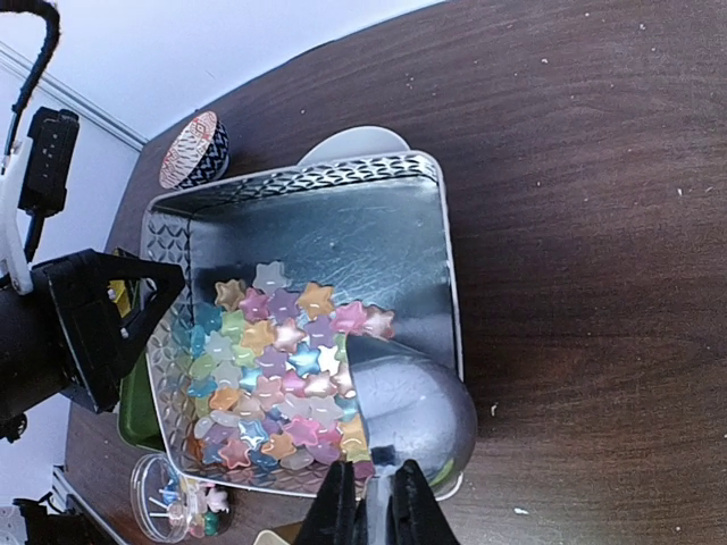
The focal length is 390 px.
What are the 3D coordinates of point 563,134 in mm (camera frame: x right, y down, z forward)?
(151, -105, 260)

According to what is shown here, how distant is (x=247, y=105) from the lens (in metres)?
0.522

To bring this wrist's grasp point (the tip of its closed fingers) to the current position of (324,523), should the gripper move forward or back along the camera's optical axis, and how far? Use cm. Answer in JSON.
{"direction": "back", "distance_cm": 3.0}

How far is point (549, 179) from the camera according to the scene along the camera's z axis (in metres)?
0.256

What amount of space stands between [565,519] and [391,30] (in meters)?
0.516

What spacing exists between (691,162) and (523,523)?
26.8 cm

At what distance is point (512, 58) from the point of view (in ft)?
1.017

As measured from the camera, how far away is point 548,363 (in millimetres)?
216

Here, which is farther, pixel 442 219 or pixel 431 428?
pixel 442 219

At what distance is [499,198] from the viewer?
10.68 inches

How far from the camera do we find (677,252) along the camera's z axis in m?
0.192

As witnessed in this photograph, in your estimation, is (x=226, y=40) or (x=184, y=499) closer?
(x=184, y=499)

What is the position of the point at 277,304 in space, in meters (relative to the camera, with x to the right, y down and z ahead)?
(-0.054, 0.021, 0.224)

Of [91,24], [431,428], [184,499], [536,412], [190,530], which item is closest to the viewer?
[431,428]

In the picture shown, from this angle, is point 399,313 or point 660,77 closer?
point 399,313

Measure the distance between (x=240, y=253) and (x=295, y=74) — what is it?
1.191ft

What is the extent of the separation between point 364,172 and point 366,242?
39 millimetres

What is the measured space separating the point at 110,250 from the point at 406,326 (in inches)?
25.98

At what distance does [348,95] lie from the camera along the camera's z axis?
1.322 feet

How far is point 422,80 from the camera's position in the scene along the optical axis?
0.355 m

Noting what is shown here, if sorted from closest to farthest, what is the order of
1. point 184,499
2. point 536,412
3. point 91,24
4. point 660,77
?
point 536,412 < point 660,77 < point 184,499 < point 91,24

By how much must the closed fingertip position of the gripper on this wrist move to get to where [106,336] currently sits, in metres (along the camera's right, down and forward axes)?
(-0.114, -0.026, 0.045)

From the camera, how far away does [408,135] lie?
0.338 metres

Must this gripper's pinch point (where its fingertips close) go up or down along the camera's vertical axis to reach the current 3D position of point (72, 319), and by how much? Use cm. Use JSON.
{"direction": "up", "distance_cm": 3.5}

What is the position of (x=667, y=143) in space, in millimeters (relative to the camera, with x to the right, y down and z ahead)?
(219, -93, 214)

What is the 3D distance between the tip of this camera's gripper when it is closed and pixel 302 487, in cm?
12.3

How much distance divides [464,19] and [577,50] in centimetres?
14.4
